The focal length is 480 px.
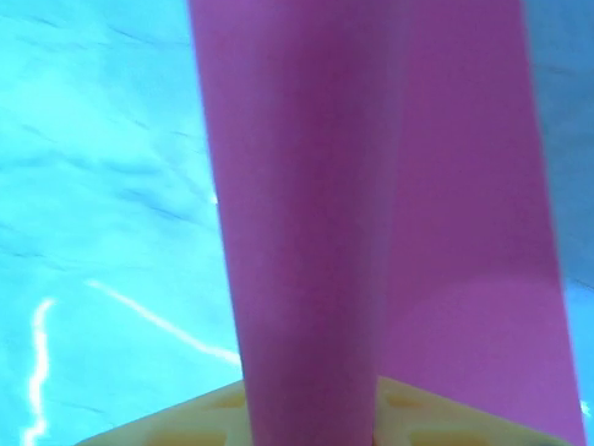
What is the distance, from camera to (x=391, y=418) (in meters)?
0.071

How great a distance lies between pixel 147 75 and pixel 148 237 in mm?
52

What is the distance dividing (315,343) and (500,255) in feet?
0.258

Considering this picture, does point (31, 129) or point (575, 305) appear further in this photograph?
point (31, 129)

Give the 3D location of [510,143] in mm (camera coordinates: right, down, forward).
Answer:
(47, -18, 105)

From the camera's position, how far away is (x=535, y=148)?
10.3 centimetres

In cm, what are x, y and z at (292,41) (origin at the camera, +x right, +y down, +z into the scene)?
(0.0, -1.5, 3.9)

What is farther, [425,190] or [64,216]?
[64,216]

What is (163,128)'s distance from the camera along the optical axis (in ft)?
0.469

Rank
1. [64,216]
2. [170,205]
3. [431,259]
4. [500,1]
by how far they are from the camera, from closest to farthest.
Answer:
[500,1]
[431,259]
[170,205]
[64,216]

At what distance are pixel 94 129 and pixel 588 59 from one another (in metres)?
0.137

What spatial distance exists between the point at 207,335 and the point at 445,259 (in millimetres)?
86

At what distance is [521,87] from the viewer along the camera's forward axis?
0.330 ft

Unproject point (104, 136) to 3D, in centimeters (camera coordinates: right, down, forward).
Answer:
(-6.1, -2.7, 15.4)

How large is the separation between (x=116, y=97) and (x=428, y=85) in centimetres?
9.3

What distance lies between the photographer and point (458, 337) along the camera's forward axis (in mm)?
124

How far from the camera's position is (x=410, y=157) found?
0.374ft

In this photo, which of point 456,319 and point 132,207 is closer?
point 456,319

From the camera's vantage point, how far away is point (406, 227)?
0.120 meters

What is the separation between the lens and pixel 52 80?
0.155m

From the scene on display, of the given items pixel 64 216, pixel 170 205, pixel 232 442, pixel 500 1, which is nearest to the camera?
pixel 232 442

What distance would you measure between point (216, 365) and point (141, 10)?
11.4cm

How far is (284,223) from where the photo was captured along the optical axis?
0.149 ft
